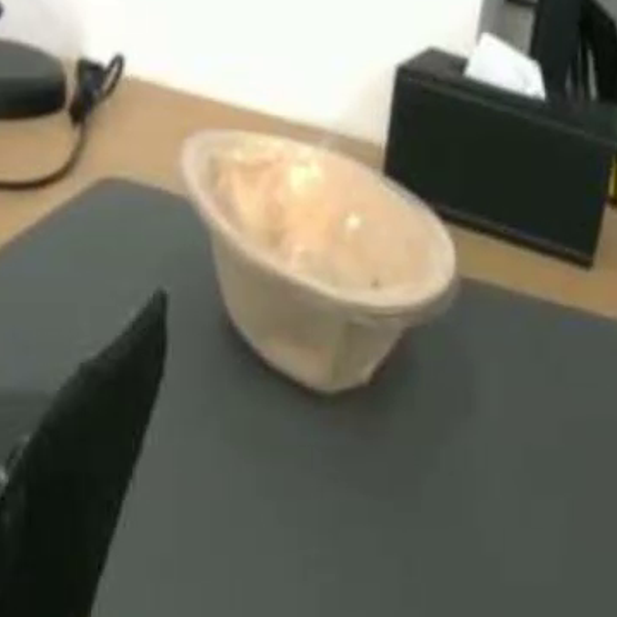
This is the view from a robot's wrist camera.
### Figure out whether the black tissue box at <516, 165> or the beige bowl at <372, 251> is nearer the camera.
The beige bowl, I think.

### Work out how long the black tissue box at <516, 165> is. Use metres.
I'd guess 0.195 m.

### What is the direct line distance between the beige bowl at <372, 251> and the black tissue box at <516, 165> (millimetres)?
Somewhere around 231 mm.

